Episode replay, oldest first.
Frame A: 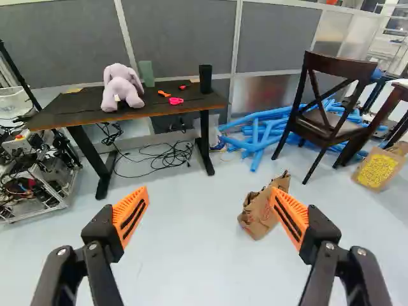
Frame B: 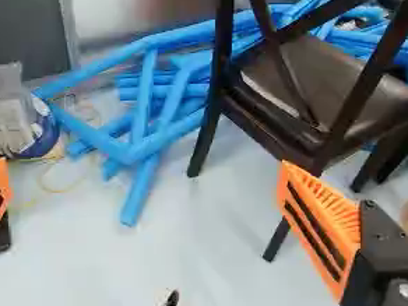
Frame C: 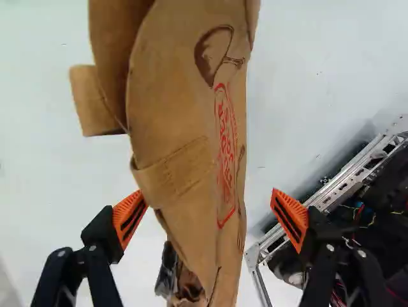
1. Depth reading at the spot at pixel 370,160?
around 35.9 cm
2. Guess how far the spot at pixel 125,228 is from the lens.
around 12.9 cm
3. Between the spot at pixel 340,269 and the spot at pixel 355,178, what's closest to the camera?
the spot at pixel 340,269
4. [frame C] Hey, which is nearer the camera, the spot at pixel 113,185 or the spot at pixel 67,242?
the spot at pixel 113,185
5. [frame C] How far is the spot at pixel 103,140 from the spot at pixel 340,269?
around 45.8 cm
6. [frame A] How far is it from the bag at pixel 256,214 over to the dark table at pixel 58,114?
around 125.1 cm
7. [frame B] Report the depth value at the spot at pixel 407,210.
around 126.6 cm
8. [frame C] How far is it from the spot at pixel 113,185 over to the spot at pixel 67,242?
around 28.9 cm
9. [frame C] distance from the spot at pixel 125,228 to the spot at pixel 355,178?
around 49.2 cm
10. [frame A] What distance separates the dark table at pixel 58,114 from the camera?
around 84.3 cm
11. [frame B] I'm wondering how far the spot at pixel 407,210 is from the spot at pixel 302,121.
around 72.6 cm
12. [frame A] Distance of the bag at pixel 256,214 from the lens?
around 85.0 cm
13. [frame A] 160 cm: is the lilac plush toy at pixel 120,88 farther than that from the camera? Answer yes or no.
no
